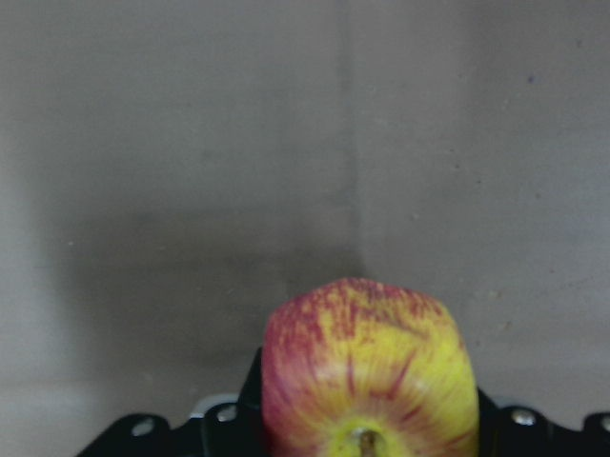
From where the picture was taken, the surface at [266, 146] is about 0.156 metres away.
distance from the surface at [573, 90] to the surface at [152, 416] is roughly 0.163 metres
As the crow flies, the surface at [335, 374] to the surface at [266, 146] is 0.084 metres.
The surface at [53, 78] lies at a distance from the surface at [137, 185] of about 0.044 metres.
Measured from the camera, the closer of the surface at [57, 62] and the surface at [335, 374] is the surface at [335, 374].
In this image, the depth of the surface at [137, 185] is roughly 0.160 metres.
